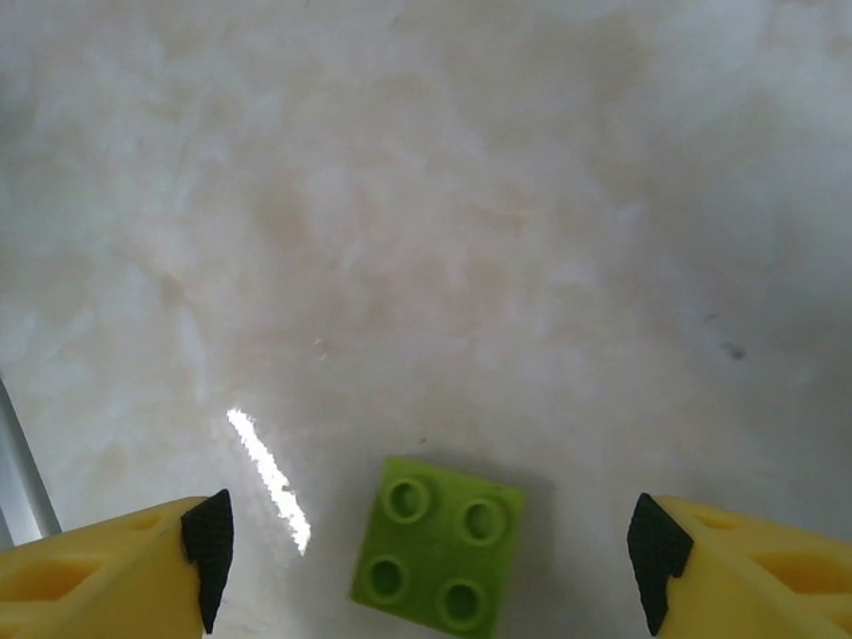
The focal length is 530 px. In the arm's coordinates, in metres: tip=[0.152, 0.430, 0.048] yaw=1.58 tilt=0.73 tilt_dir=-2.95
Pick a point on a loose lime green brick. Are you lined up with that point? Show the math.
Loose lime green brick: pixel (439, 559)
Where the gripper would land if lowered vertically: (444, 513)
Gap right in the picture ≈ -0.001 m
Gap up in the picture ≈ -0.010 m
Picture right, in the arm's axes = (cos(yaw), sin(yaw)) = (cos(1.58), sin(1.58)) = (-0.009, 1.000)
Picture up, in the arm's axes = (-sin(yaw), cos(yaw)) = (-1.000, -0.009)
Move = gap right * picture right + gap up * picture up = -0.001 * (-0.009, 1.000) + (-0.010) * (-1.000, -0.009) = (0.010, -0.001) m
Goal = tip + move = (0.152, 0.430) + (0.010, -0.001) = (0.162, 0.429) m
Distance to move = sqrt(0.010^2 + (-0.001)^2) = 0.010 m
Lined up (within 0.02 m)? 0.010 < 0.02, so yes
